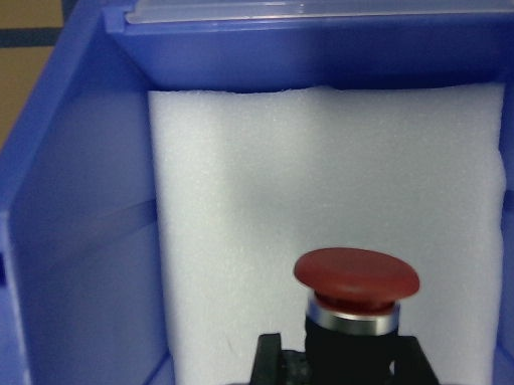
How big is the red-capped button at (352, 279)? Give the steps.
Actual size ≈ 3.5 cm
Edges: (295, 272), (417, 289)
Size in pixels = √((417 − 295)² + (289 − 272)²) = 123 px
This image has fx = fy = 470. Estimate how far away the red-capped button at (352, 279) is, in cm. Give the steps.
Distance = focal length × actual size ÷ size in pixels = 470 × 3.5 ÷ 123 = 13.4 cm
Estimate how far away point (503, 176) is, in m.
0.23
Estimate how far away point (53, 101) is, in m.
0.15
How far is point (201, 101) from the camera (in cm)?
22.4
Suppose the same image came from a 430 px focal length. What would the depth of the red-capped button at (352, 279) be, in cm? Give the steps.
Distance = focal length × actual size ÷ size in pixels = 430 × 3.5 ÷ 123 = 12.2 cm
